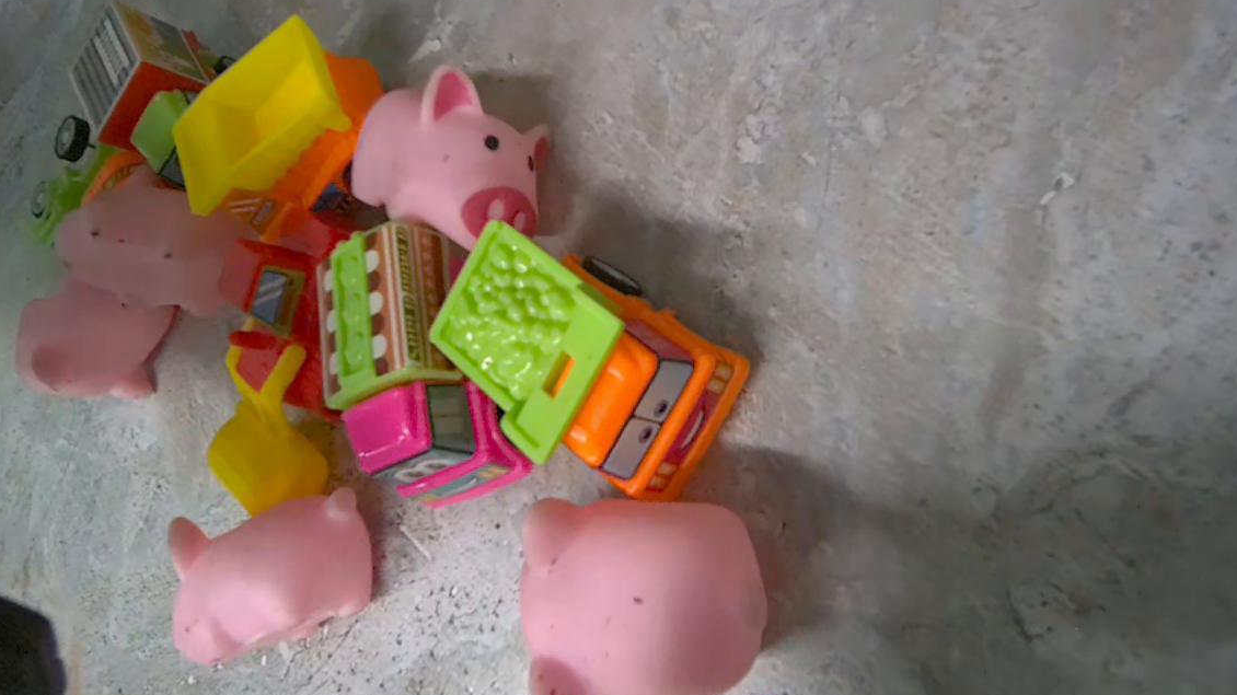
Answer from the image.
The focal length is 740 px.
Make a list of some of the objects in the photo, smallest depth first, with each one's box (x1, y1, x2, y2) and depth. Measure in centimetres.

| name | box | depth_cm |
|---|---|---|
| orange toy truck | [564, 257, 749, 500] | 11.7 |
| pink toy truck | [344, 382, 534, 508] | 13.3 |
| pink pig toy | [351, 66, 548, 248] | 14.1 |
| pink pig toy | [169, 488, 373, 665] | 15.7 |
| orange toy truck | [222, 54, 382, 243] | 17.5 |
| pink pig toy | [56, 179, 248, 317] | 18.5 |
| pink pig toy | [15, 276, 176, 398] | 20.8 |
| green toy vehicle | [26, 117, 112, 246] | 21.7 |

